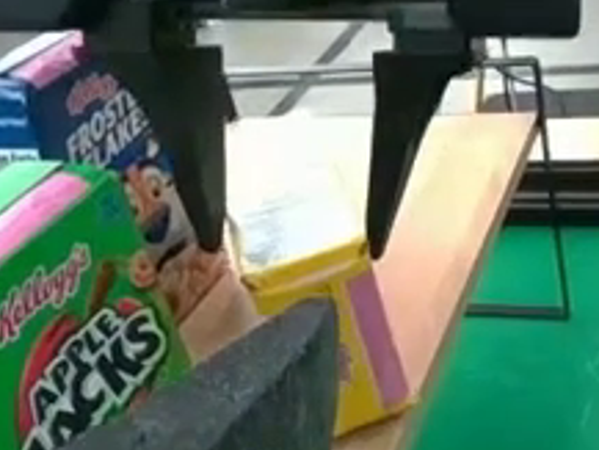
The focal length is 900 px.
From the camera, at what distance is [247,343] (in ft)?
0.306

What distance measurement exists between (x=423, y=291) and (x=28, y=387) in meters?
0.184

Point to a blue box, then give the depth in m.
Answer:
(34, 120), 0.339 m

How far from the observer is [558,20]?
0.250m

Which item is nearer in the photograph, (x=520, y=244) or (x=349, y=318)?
(x=349, y=318)

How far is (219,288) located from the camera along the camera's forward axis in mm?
419

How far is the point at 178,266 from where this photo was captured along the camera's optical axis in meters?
0.403

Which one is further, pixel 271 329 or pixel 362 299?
pixel 362 299

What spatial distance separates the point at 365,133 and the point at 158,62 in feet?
0.830

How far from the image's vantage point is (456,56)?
0.264 metres

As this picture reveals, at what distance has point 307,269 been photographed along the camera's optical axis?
11.30 inches

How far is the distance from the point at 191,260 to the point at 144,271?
0.136m

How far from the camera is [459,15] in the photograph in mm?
258

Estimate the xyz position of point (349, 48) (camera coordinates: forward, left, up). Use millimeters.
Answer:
(3362, -194, 665)

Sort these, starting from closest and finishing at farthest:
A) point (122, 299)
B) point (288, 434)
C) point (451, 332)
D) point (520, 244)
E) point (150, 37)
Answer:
point (288, 434) < point (122, 299) < point (150, 37) < point (451, 332) < point (520, 244)

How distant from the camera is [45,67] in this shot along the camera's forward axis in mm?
346

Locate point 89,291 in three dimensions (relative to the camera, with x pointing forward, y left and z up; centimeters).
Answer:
(25.5, 5.4, -1.7)

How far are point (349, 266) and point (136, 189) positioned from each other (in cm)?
12.8
